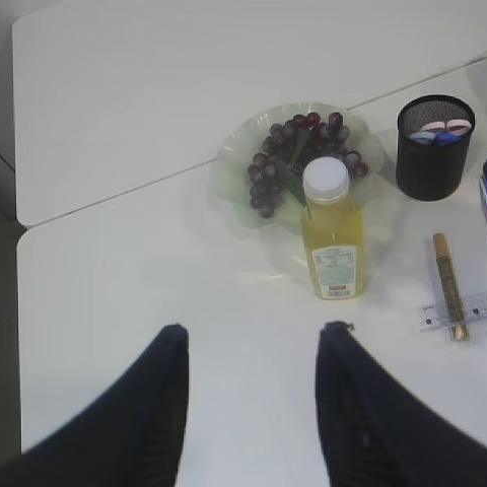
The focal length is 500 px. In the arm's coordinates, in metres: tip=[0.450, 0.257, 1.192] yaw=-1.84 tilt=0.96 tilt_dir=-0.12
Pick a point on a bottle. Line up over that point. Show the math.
Bottle: at (332, 233)
Spot straight below the gripper: below the picture
Offset right in the picture ≈ 0.021 m
Offset up in the picture ≈ 0.215 m
Picture right, in the arm's axes = (cos(yaw), sin(yaw)) = (cos(-1.84), sin(-1.84)) = (-0.266, -0.964)
Picture up, in the arm's axes = (-sin(yaw), cos(yaw)) = (0.964, -0.266)
Move = offset right * picture right + offset up * picture up = 0.021 * (-0.266, -0.964) + 0.215 * (0.964, -0.266) = (0.202, -0.077) m
Target = tip + move = (0.450, 0.257) + (0.202, -0.077) = (0.652, 0.180) m
Length of the move = sqrt(0.202^2 + (-0.077)^2) = 0.216 m
Lined up before the move (within 0.02 m)? 0.216 >= 0.02, so no
